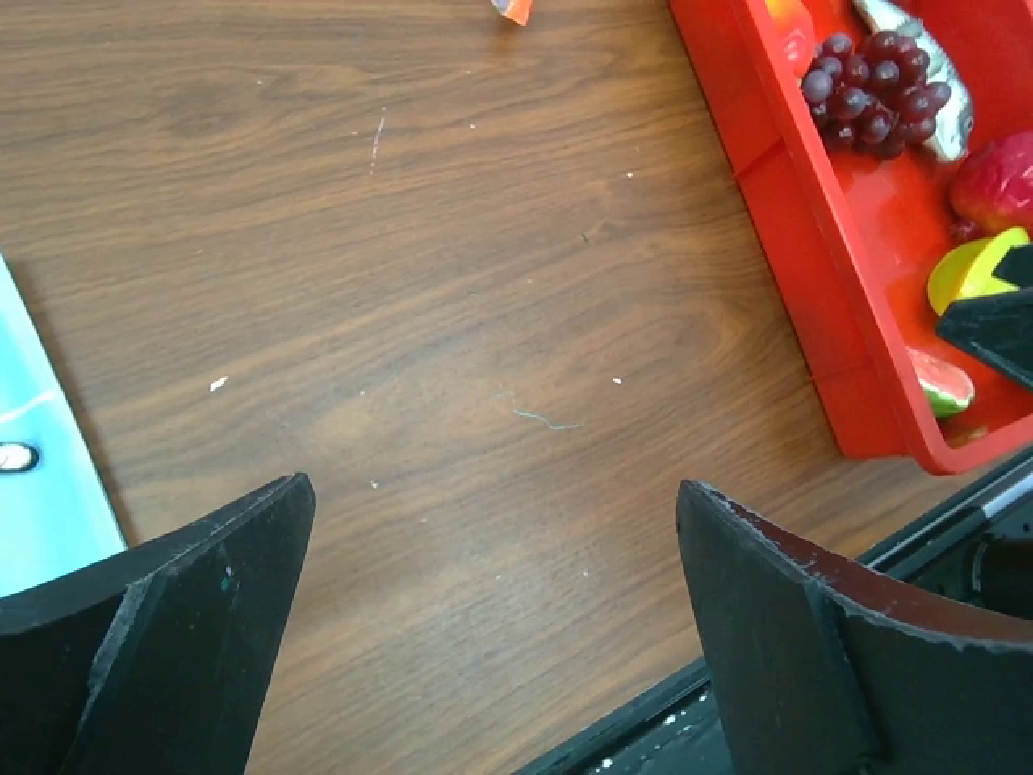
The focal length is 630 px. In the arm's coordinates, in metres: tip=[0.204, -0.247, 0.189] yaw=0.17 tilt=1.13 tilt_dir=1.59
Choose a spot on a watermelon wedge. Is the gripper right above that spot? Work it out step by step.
Watermelon wedge: pixel (948, 388)
Spot straight below the gripper: (394, 532)
Gap right in the picture ≈ 0.345 m
Gap up in the picture ≈ 0.097 m
Picture right, in the arm's axes = (cos(yaw), sin(yaw)) = (cos(0.17), sin(0.17)) = (0.986, 0.169)
Picture up, in the arm's axes = (-sin(yaw), cos(yaw)) = (-0.169, 0.986)
Move = gap right × picture right + gap up × picture up = 0.345 × (0.986, 0.169) + 0.097 × (-0.169, 0.986) = (0.324, 0.154) m
Goal = tip + move = (0.204, -0.247) + (0.324, 0.154) = (0.528, -0.093) m
Distance to move = √(0.324² + 0.154²) = 0.359 m
Lined up (within 0.02 m)? 0.359 ≥ 0.02, so no
